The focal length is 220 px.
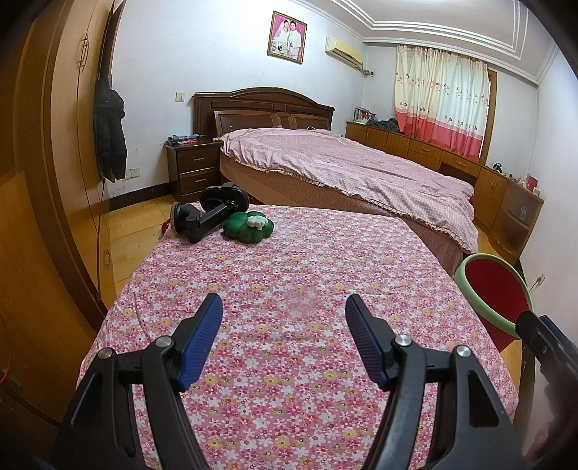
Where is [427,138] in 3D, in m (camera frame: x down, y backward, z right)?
(-1.520, -2.617, 2.130)

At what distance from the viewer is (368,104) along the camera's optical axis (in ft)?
10.496

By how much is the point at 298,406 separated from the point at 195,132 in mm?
2230

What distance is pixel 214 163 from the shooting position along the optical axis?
1791 mm

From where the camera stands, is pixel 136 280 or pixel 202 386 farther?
pixel 136 280

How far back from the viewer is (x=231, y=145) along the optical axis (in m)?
1.707

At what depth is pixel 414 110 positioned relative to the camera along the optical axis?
256.8 cm

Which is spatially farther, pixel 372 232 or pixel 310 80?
pixel 310 80

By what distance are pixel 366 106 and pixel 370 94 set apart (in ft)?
0.787

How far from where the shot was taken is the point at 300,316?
0.873 ft

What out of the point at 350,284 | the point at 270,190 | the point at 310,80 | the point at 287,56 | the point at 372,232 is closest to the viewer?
the point at 350,284

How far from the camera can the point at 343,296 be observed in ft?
0.973

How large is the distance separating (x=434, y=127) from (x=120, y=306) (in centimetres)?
381.8

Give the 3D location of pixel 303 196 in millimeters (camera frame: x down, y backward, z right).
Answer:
(-244, -1242, 98)

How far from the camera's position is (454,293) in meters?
0.302

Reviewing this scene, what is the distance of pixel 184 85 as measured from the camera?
1.522 metres

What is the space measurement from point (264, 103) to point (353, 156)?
1206 mm

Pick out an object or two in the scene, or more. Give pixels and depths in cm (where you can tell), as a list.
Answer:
- flowered tabletop [289, 275]: 33.0 cm
- red bucket [495, 297]
